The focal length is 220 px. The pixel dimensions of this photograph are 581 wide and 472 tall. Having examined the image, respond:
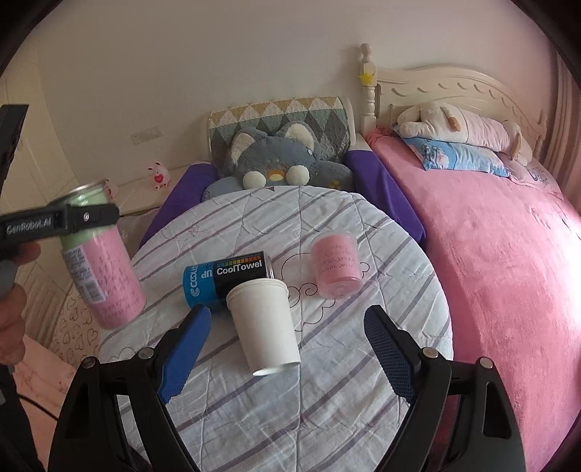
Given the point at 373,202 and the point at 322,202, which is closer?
the point at 322,202

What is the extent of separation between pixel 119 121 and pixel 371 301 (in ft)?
5.448

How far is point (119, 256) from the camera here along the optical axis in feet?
0.519

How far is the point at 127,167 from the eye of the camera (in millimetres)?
1228

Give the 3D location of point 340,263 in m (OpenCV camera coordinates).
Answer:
(0.063, 0.016, 0.255)

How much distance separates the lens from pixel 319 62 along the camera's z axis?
0.822 m

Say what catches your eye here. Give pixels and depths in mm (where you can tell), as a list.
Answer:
- round striped-cloth table (326,363): 226 mm
- pale wall (254,54)
- cream headboard (453,87)
- pink bed (490,225)

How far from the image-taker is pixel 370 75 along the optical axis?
0.782m

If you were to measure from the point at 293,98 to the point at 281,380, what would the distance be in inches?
45.00

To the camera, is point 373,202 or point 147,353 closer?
point 147,353

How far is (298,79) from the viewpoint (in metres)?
0.901

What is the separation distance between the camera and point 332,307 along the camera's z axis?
276 mm

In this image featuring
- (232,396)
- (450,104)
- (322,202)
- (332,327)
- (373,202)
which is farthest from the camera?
(450,104)

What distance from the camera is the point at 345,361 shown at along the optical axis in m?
0.225

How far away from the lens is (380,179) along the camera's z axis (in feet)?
2.339

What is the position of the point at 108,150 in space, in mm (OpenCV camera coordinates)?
(-1285, -710, 1115)

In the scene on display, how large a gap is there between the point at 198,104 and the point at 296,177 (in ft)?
2.460

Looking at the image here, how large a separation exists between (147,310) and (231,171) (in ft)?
2.545
